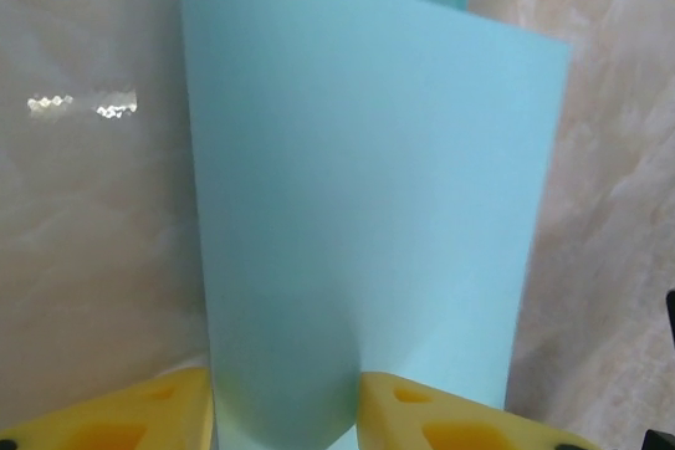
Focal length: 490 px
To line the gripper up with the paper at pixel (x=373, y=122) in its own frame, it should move 15 mm right and 49 mm up.
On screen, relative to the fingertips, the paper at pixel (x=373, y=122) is higher.
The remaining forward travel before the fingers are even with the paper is 13 mm.
